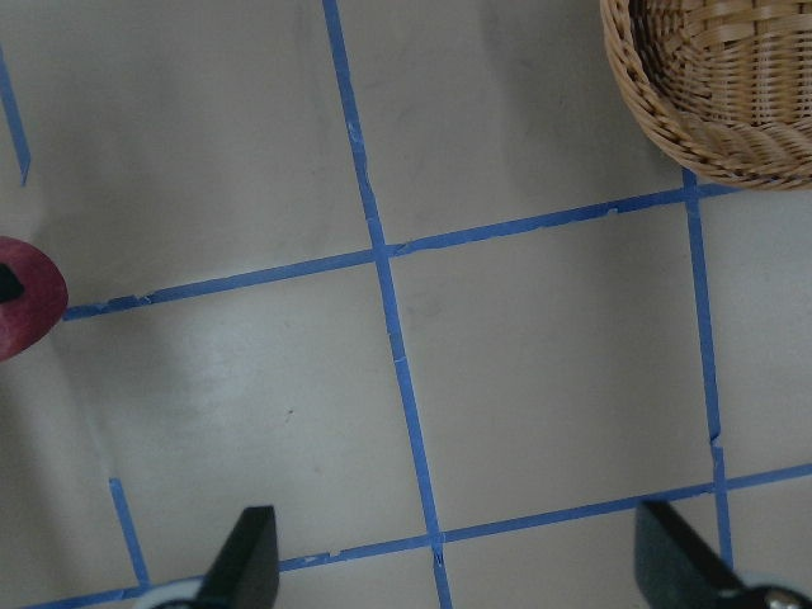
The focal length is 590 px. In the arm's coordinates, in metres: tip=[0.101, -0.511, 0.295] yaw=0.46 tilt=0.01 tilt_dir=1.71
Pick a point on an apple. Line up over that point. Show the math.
Apple: at (32, 282)
Going straight down, the gripper lands at: (423, 340)
Offset right in the image ~ -0.258 m
Offset up in the image ~ 0.055 m
Image right, in the arm's axes = (cos(yaw), sin(yaw)) = (cos(0.46), sin(0.46)) = (0.896, 0.444)
Image up, in the arm's axes = (-sin(yaw), cos(yaw)) = (-0.444, 0.896)
Move = offset right * image right + offset up * image up = -0.258 * (0.896, 0.444) + 0.055 * (-0.444, 0.896) = (-0.256, -0.065) m
New position = tip + move = (0.101, -0.511) + (-0.256, -0.065) = (-0.155, -0.576) m
Length of the move = sqrt((-0.256)**2 + (-0.065)**2) = 0.264 m
Lined up already (within 0.02 m)? 0.264 >= 0.02, so no
